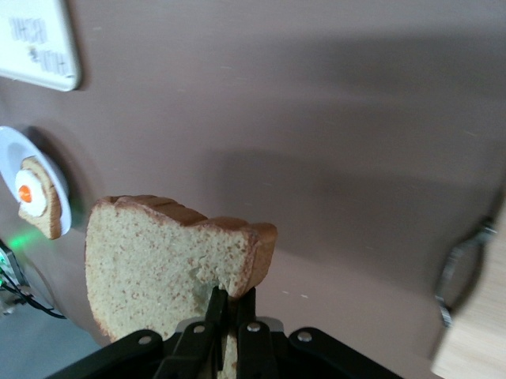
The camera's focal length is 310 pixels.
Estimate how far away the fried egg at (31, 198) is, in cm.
56.9
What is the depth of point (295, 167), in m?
0.297
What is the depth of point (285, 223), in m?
0.333
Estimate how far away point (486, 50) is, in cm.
19.1
